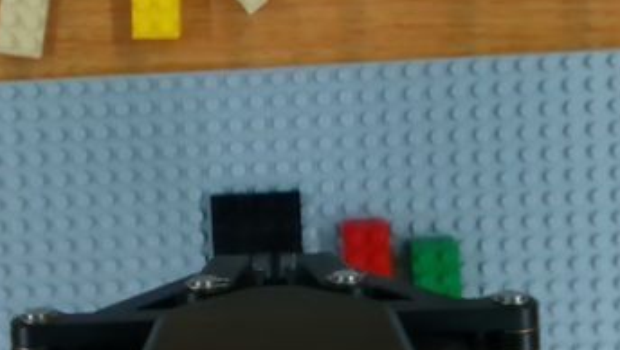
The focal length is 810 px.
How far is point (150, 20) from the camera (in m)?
0.279
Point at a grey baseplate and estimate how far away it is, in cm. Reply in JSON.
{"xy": [148, 156], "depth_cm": 29.0}
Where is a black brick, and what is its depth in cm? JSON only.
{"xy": [255, 222], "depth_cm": 28.6}
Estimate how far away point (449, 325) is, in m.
0.125
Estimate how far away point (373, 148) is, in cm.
29.1
